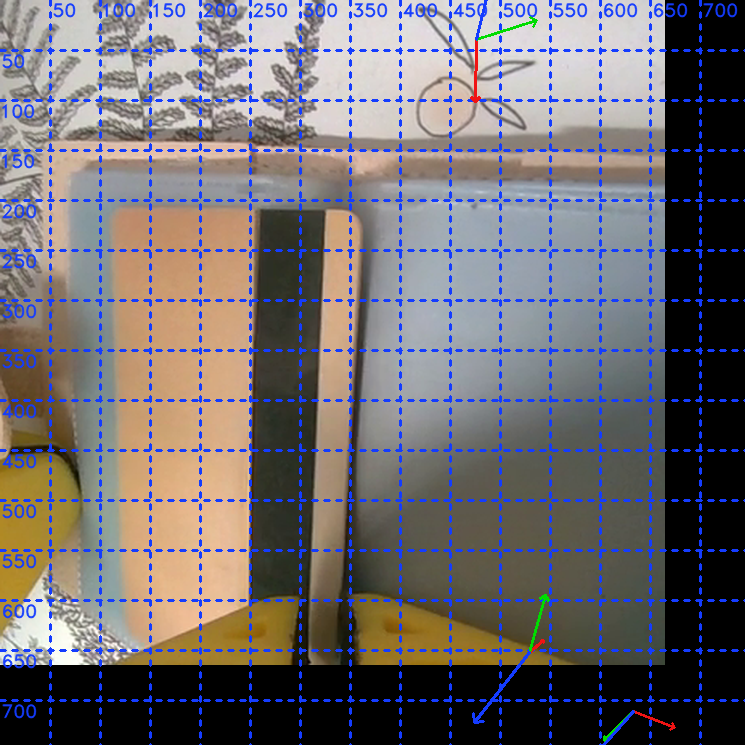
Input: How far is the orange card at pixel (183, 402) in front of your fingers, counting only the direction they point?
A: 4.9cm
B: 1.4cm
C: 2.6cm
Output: C
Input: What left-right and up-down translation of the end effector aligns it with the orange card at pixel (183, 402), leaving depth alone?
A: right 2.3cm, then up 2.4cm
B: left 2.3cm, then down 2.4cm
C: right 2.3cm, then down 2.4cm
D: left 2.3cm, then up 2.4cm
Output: D
